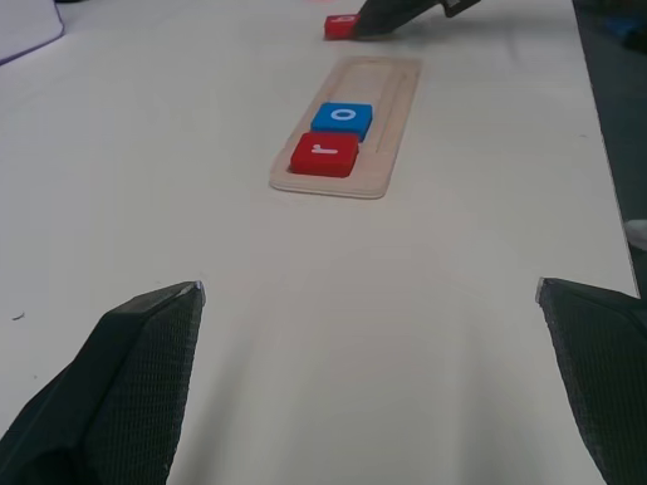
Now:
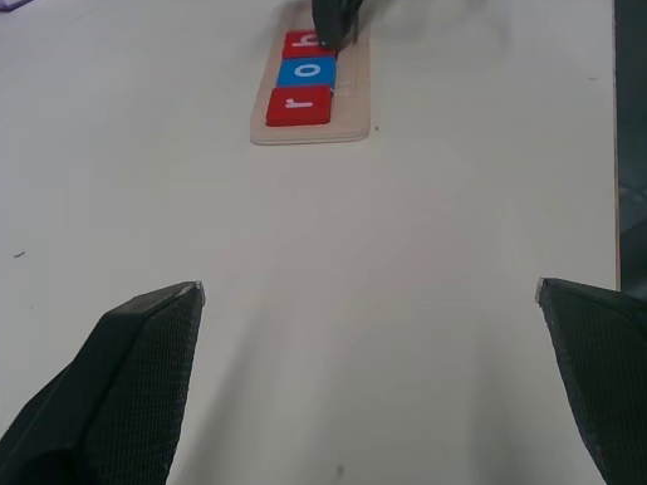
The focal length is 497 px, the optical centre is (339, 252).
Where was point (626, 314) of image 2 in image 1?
on the gripper
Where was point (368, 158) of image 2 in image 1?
[386, 210]
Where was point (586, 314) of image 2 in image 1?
on the gripper
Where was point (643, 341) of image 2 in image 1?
on the gripper
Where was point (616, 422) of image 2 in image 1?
on the gripper
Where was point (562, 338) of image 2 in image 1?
on the gripper
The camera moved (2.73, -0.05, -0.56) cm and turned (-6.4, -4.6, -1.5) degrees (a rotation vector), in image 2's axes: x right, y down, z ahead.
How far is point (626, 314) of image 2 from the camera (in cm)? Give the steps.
Same point in image 1: it moves with the camera, so can't triangulate
Depth: about 7.5 cm
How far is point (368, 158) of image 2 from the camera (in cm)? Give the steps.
Same point in image 1: (386, 210)
Lens distortion: small
With the camera's turn undone = (386, 210) rotated by (6.4, 4.6, 1.5) degrees = (430, 154)
Disparity in x = 430 - 368 = 62 px
Pixels from centre = 430 - 339 = 91 px
Depth = (focal length * move right - pixels from centre * move ahead) / disparity = (497 * 2.73 - 91 * (-0.56)) / 62 = (1356.81 - (-50.96)) / 62 = 1407.77 / 62 = 22.7 cm
